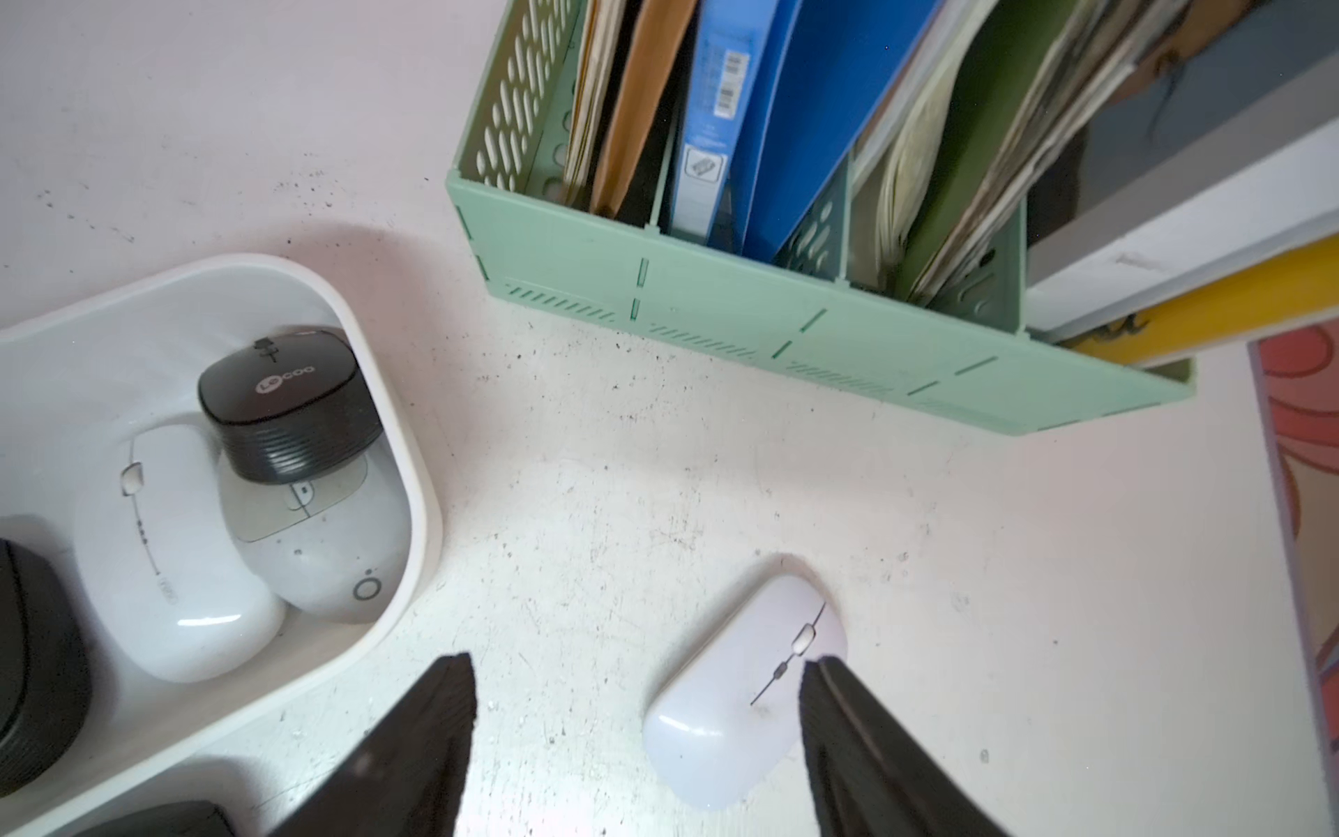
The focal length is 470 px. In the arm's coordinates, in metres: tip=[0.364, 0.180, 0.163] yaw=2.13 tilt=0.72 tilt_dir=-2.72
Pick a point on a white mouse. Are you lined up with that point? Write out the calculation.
White mouse: pixel (722, 719)
Spot straight below the gripper: (611, 598)
Error right in the picture: about 0.052 m
Error up in the picture: about -0.047 m
Picture right, in the arm's axes = (cos(yaw), sin(yaw)) = (cos(2.13), sin(2.13)) = (-0.531, 0.848)
Picture up, in the arm's axes = (-sin(yaw), cos(yaw)) = (-0.848, -0.531)
Move = error right * picture right + error up * picture up = 0.052 * (-0.531, 0.848) + (-0.047) * (-0.848, -0.531) = (0.012, 0.069) m
New position = tip + move = (0.364, 0.180) + (0.012, 0.069) = (0.376, 0.249) m
Distance to move = sqrt(0.012^2 + 0.069^2) = 0.070 m
Lined up (within 0.02 m)? 0.070 >= 0.02, so no
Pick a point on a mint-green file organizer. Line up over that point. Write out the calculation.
Mint-green file organizer: pixel (955, 361)
Spot straight below the gripper: (611, 598)
Error right in the picture: about 0.156 m
Error up in the picture: about 0.106 m
Picture right, in the arm's axes = (cos(yaw), sin(yaw)) = (cos(2.13), sin(2.13)) = (-0.531, 0.848)
Picture up, in the arm's axes = (-sin(yaw), cos(yaw)) = (-0.848, -0.531)
Move = error right * picture right + error up * picture up = 0.156 * (-0.531, 0.848) + 0.106 * (-0.848, -0.531) = (-0.173, 0.076) m
New position = tip + move = (0.364, 0.180) + (-0.173, 0.076) = (0.191, 0.256) m
Distance to move = sqrt((-0.173)^2 + 0.076^2) = 0.189 m
Lined up before the move (within 0.02 m)? 0.189 >= 0.02, so no
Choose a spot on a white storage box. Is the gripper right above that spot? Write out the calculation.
White storage box: pixel (104, 364)
Spot straight below the gripper: (611, 598)
Error right in the picture: about -0.230 m
Error up in the picture: about 0.096 m
Picture right, in the arm's axes = (cos(yaw), sin(yaw)) = (cos(2.13), sin(2.13)) = (-0.531, 0.848)
Picture up, in the arm's axes = (-sin(yaw), cos(yaw)) = (-0.848, -0.531)
Move = error right * picture right + error up * picture up = -0.230 * (-0.531, 0.848) + 0.096 * (-0.848, -0.531) = (0.041, -0.246) m
New position = tip + move = (0.364, 0.180) + (0.041, -0.246) = (0.405, -0.066) m
Distance to move = sqrt(0.041^2 + (-0.246)^2) = 0.249 m
Lined up (within 0.02 m)? 0.249 >= 0.02, so no
